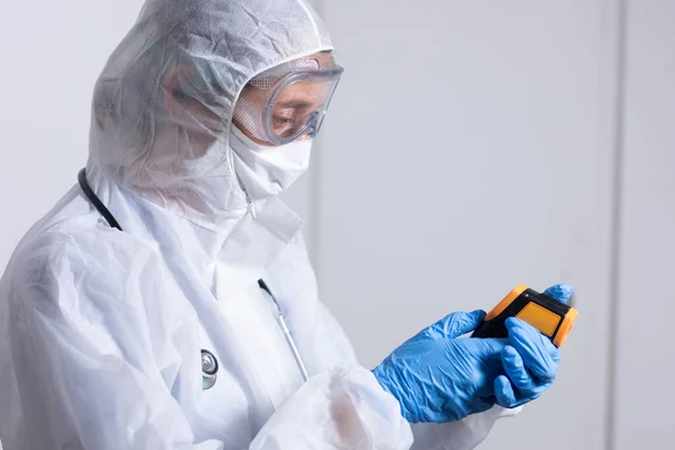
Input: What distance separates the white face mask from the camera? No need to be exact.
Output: ~1.3 m.
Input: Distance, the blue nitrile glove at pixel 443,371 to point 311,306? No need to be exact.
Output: ~0.3 m.
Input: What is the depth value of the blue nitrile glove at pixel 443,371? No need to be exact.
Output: ~1.2 m.
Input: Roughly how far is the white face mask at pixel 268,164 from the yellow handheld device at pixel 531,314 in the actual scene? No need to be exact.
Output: ~0.3 m.
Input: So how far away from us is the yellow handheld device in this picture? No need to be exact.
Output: ~1.3 m.
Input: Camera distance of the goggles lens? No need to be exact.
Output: ~1.3 m.
